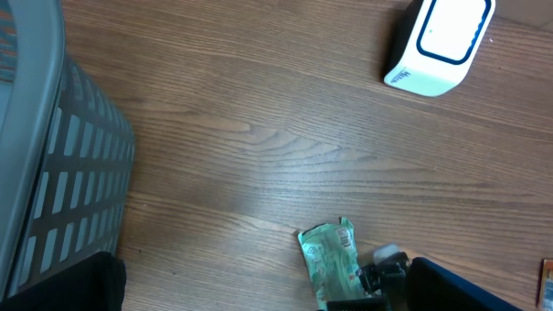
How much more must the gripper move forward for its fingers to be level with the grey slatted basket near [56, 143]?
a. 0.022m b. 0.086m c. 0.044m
b
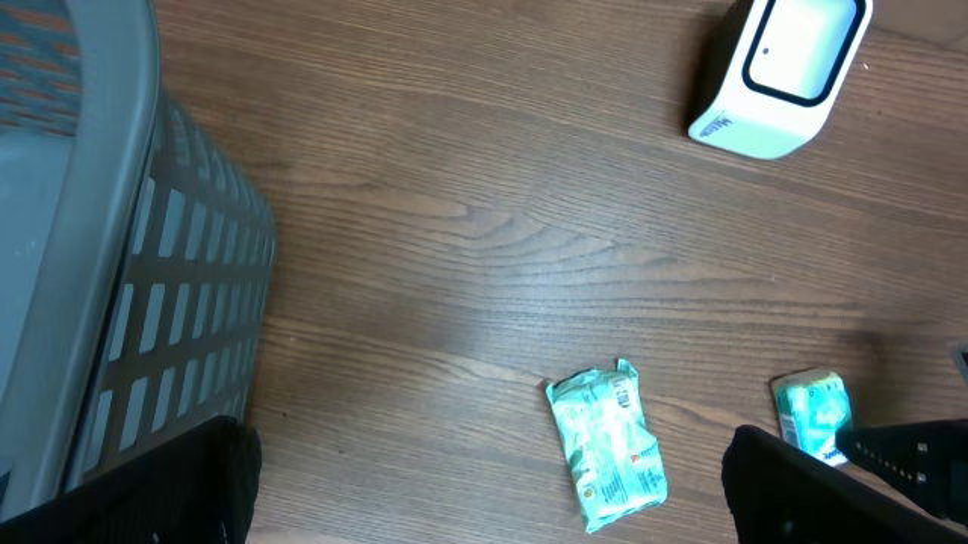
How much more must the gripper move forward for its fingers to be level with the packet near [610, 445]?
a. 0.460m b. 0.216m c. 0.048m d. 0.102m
b
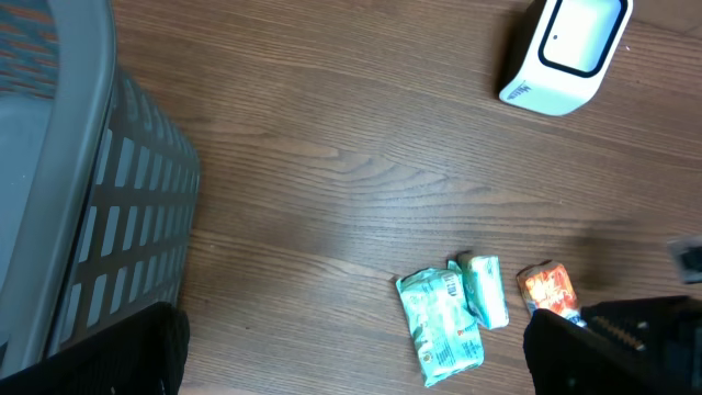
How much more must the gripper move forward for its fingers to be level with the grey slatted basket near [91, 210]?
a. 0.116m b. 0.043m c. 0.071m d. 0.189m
c
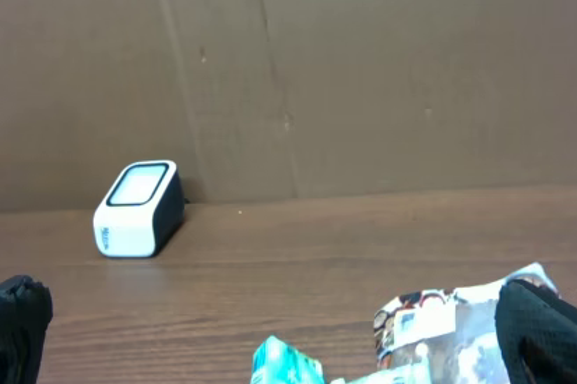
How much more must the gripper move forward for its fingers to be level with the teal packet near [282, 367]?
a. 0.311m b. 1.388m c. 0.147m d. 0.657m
c
